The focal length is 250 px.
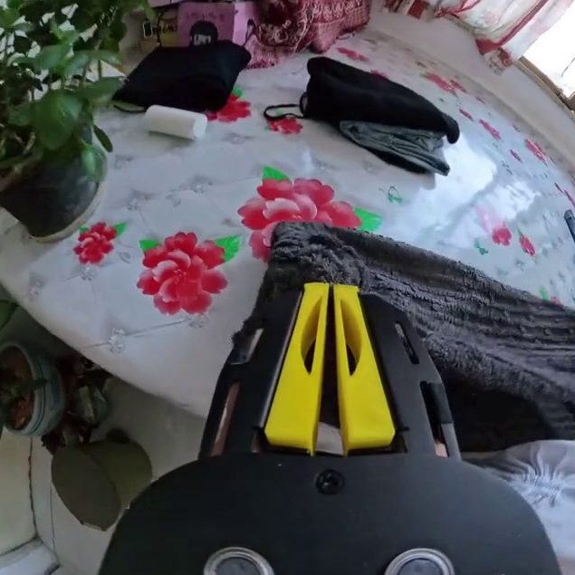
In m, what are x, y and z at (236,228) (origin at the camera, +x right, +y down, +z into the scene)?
(-0.077, -0.087, 0.375)

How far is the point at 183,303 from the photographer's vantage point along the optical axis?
1.047ft

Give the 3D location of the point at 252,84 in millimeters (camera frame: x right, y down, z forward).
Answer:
(-114, -516, 535)

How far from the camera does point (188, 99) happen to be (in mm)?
434

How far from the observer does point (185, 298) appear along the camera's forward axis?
323mm

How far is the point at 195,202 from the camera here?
15.03 inches

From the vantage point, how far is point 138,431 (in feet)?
2.90

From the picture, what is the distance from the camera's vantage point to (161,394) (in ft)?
0.95

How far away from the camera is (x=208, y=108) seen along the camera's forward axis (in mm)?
469

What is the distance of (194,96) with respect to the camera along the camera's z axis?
42.9cm

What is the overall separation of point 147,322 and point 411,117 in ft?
2.04

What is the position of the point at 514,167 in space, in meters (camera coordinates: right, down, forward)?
(0.889, -0.492, 0.679)

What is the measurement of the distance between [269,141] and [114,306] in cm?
39.3

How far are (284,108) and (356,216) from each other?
1.096 feet

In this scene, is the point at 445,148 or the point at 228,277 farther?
the point at 445,148

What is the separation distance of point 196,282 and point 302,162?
0.29 m

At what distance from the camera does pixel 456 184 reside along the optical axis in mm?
523

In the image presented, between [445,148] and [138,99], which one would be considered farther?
[445,148]

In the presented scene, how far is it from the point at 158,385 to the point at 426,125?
0.69 meters

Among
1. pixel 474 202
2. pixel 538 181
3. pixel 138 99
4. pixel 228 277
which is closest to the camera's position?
pixel 228 277

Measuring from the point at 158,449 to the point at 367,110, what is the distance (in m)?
1.33

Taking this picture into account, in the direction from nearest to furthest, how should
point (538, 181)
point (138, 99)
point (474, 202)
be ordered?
point (138, 99) < point (474, 202) < point (538, 181)
